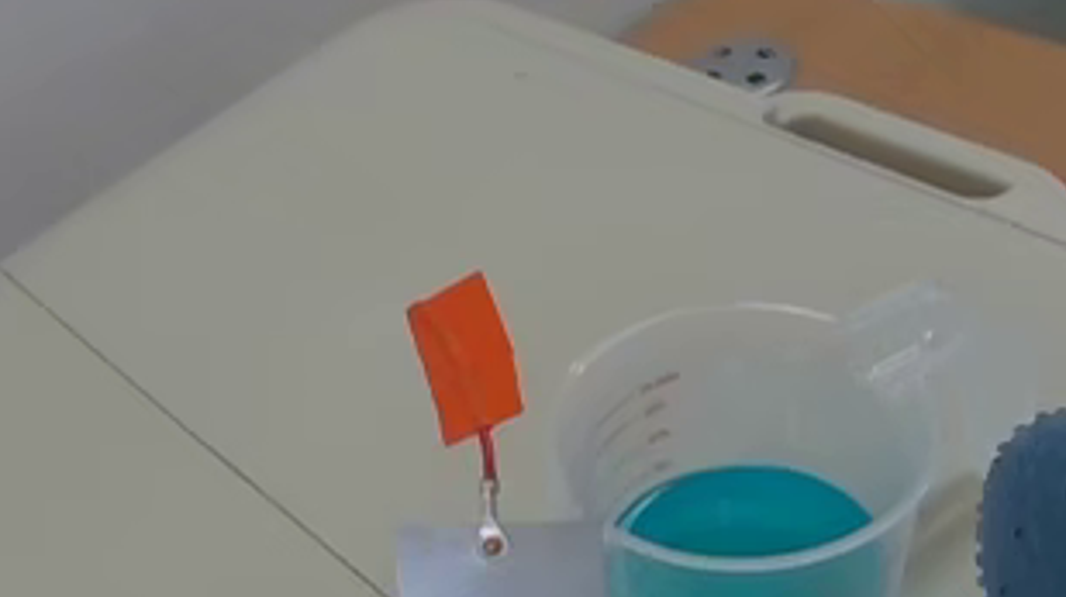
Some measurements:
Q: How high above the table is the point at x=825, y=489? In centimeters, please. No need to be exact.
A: Approximately 3 centimeters
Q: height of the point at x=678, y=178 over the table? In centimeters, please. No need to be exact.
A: Approximately 0 centimeters
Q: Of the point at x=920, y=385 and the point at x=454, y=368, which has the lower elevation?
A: The point at x=920, y=385
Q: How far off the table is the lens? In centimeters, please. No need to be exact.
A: Approximately 33 centimeters
